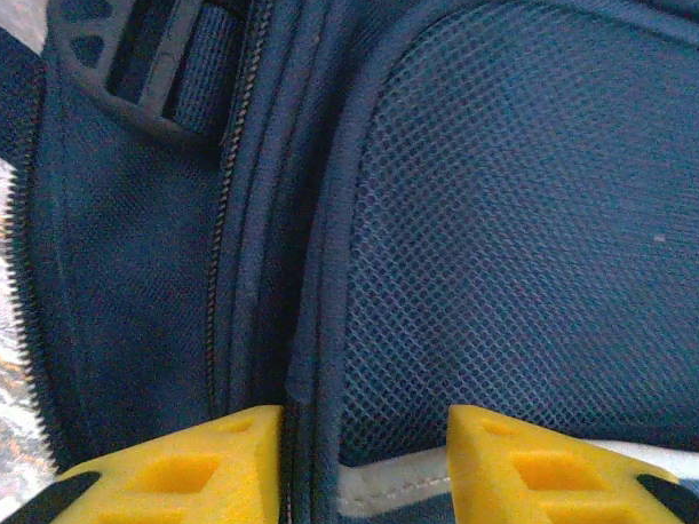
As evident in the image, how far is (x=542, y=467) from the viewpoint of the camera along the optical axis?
0.230ft

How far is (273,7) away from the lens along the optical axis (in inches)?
3.56

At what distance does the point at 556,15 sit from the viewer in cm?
10.1

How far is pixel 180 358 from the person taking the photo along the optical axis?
0.365 feet

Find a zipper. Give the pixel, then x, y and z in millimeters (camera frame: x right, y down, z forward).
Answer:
[231, 215], at (-25, -10, 94)

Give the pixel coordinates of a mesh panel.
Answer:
(526, 215)

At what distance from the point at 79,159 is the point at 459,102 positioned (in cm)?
8.8

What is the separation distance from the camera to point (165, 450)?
0.071m

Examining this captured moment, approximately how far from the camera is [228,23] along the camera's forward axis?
102 millimetres

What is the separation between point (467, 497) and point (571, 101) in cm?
9.0

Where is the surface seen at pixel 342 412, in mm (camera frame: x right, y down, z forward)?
(-1, 29, 88)

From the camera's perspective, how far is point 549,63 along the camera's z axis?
10.2cm

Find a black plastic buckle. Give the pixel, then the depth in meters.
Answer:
(127,53), 0.098 meters

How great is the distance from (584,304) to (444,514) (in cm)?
5.9

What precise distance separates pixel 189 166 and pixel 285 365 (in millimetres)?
54

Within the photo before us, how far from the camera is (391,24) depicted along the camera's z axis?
95 millimetres

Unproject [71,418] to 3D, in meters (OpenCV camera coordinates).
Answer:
(-0.068, 0.038, 0.108)
